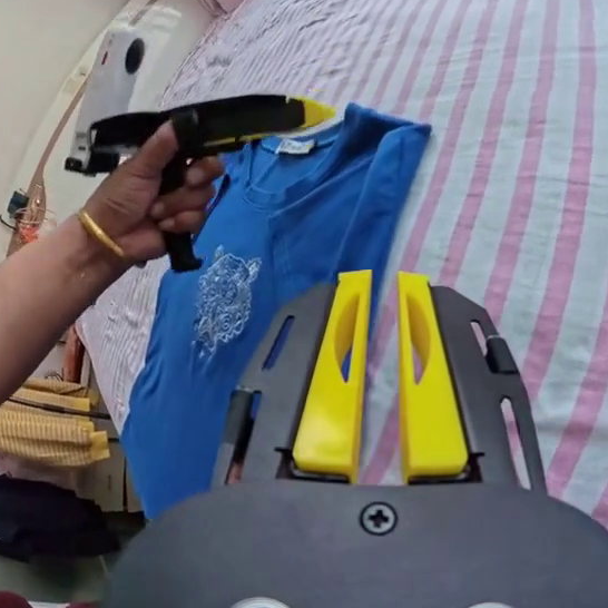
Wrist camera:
The camera's distance to point (449, 41) comes out to 0.257 metres.
Of the two, point (402, 219) and point (162, 412), the one nearest the camera is point (402, 219).
Point (175, 261) appears at a camera distance of 0.266 metres.
